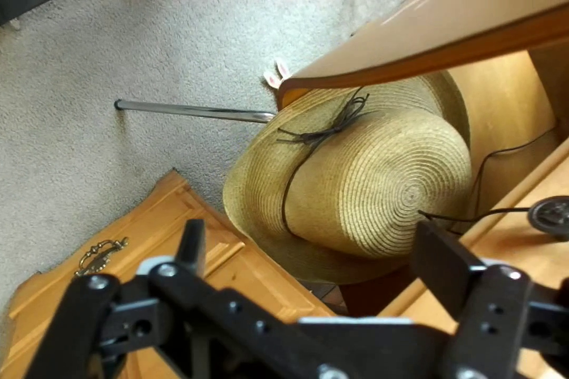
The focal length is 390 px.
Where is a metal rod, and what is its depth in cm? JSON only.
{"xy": [254, 116], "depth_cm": 49.1}
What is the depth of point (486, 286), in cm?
10.3
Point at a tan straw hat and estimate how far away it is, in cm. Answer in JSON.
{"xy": [324, 200], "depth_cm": 38.8}
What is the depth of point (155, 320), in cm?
11.5
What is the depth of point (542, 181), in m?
0.277
